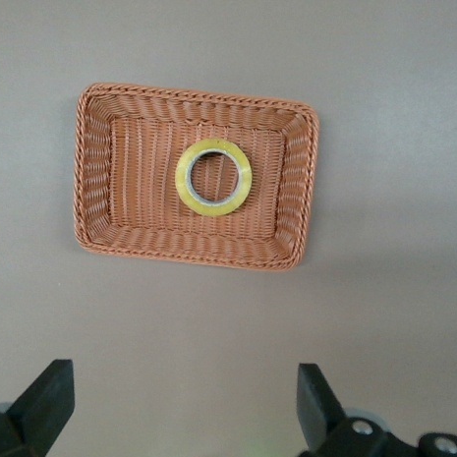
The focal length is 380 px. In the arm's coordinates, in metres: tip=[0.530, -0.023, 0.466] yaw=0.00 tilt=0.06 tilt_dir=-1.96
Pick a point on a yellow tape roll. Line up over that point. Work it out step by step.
Yellow tape roll: at (203, 206)
Going straight down, the gripper lands at: (210, 238)
Offset right in the image ~ -0.008 m
Offset up in the image ~ 0.054 m
Image right, in the arm's axes = (cos(yaw), sin(yaw)) = (cos(0.00), sin(0.00)) = (1.000, 0.000)
Image up, in the arm's axes = (-sin(yaw), cos(yaw)) = (0.000, 1.000)
Move = offset right * image right + offset up * image up = -0.008 * (1.000, 0.000) + 0.054 * (0.000, 1.000) = (-0.008, 0.054) m
New position = tip + move = (0.530, -0.023) + (-0.008, 0.054) = (0.522, 0.031) m
Distance to move = sqrt((-0.008)**2 + 0.054**2) = 0.055 m
Lined up to begin with (within 0.02 m)? 0.055 >= 0.02, so no
